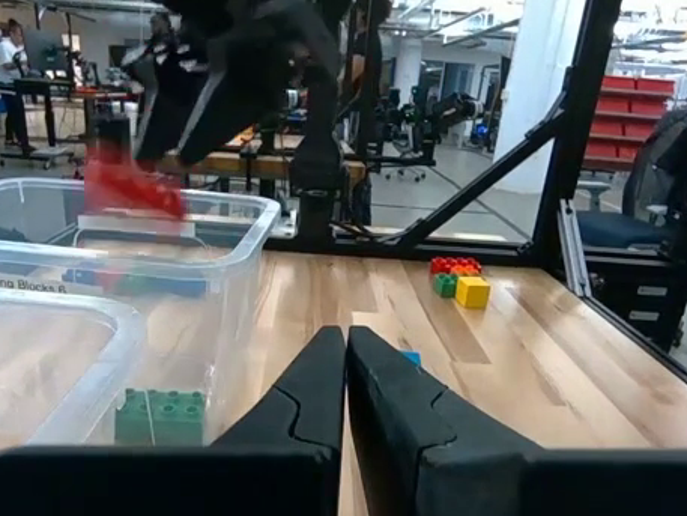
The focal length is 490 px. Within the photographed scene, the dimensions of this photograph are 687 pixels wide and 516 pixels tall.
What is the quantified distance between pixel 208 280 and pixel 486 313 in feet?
1.381

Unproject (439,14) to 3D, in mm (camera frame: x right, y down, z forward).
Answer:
(799, -2050, 4192)

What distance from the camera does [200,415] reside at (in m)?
0.306

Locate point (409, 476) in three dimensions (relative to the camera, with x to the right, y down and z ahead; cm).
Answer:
(0.9, 2.9, 6.5)

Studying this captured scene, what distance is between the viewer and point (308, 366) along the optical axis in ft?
0.269

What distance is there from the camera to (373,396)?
8.0 centimetres

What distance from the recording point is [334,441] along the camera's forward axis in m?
0.060

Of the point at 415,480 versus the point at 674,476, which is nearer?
the point at 674,476

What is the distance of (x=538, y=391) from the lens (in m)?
0.446

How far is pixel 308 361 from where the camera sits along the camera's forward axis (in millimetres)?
85

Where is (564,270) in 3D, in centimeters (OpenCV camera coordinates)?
(33.5, 1.9, 77.1)

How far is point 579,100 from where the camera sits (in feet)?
2.354

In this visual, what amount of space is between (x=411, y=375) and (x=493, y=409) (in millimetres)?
367

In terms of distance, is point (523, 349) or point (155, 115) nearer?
point (155, 115)

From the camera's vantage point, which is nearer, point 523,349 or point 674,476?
point 674,476

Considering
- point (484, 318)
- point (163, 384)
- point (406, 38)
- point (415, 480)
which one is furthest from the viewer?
point (406, 38)

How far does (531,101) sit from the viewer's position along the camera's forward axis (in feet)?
14.362

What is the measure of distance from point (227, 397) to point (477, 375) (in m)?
0.234

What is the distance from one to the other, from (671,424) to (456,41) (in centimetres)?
429.5

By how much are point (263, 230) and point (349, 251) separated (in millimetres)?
448

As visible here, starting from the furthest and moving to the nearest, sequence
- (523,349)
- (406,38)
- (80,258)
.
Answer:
(406,38) → (523,349) → (80,258)

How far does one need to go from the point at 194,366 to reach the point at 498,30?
4613mm

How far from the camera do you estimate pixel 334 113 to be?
68.5cm
